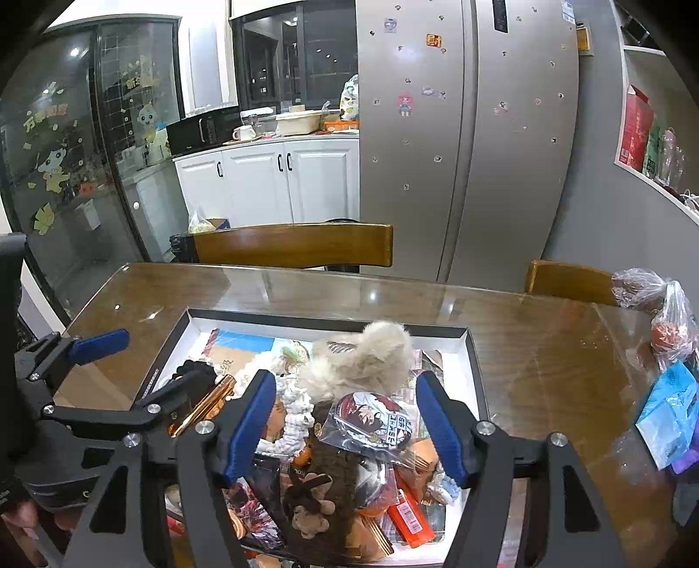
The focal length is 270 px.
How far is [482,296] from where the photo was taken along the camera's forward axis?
33.9 centimetres

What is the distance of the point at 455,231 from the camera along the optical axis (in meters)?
1.08

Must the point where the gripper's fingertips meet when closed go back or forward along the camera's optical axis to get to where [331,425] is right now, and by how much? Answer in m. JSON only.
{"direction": "forward", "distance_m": 0.033}

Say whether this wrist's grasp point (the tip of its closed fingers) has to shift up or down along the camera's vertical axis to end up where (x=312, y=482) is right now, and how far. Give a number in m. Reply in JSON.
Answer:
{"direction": "down", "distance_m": 0.059}

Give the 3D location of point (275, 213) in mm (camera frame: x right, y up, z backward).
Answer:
(-449, 571, -1639)

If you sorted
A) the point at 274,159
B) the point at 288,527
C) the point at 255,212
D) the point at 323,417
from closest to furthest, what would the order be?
1. the point at 288,527
2. the point at 323,417
3. the point at 274,159
4. the point at 255,212

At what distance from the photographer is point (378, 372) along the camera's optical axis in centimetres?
19.7

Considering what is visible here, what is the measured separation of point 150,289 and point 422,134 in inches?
38.57

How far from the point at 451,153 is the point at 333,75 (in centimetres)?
120.0

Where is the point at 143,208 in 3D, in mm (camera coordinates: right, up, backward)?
(-1445, 667, -1438)

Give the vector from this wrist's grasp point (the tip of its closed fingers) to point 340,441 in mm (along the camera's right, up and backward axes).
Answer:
(-4, -51, -22)

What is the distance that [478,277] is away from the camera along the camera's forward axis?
46.94 inches

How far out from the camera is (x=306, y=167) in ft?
4.57

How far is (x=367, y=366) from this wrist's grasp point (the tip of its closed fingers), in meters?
0.05

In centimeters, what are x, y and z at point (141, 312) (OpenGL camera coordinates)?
(-32.2, -1.7, -33.8)

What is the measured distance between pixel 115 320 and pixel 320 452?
1.351 feet

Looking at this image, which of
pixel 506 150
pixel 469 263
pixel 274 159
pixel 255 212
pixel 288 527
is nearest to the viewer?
pixel 288 527

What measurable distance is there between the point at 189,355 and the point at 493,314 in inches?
15.03

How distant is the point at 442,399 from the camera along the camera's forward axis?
3.66 inches

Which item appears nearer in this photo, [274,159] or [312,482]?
[312,482]

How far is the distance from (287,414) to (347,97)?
1.60 m

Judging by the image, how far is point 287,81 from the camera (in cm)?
141.5

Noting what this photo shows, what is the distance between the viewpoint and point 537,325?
29.4 centimetres

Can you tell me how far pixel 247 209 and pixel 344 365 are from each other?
172.2cm

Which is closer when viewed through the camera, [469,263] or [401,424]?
[401,424]

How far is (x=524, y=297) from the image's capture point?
1.098 ft

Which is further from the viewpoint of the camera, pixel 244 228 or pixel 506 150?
pixel 506 150
